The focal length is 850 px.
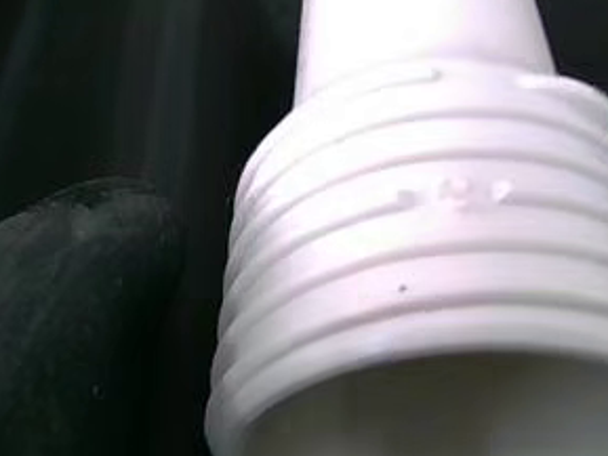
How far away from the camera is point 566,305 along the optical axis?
0.067 metres

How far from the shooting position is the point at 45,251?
7.6 cm

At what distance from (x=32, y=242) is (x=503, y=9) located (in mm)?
61

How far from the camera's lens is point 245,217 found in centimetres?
8.4

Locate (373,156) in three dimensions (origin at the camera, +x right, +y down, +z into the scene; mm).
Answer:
(6, -6, 75)

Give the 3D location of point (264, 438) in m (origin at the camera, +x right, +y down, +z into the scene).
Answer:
(-0.004, 0.020, 0.085)

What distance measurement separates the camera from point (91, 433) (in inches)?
2.82

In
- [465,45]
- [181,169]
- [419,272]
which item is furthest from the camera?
[181,169]

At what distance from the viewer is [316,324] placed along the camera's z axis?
0.068m

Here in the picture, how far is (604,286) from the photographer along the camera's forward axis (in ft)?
0.227

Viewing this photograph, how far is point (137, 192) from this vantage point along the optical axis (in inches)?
3.61

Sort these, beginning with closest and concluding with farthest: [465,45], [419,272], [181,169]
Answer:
[419,272]
[465,45]
[181,169]

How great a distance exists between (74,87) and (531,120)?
0.090m

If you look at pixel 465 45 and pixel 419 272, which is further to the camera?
pixel 465 45

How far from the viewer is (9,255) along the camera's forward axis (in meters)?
0.075

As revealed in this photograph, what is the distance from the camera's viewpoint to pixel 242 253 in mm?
81

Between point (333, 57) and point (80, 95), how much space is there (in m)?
0.061

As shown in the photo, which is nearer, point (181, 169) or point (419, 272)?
point (419, 272)

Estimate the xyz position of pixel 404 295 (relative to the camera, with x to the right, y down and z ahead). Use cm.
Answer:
(0.8, 0.5, 6.6)

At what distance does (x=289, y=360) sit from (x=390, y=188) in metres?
0.016

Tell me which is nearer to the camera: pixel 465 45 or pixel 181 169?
pixel 465 45
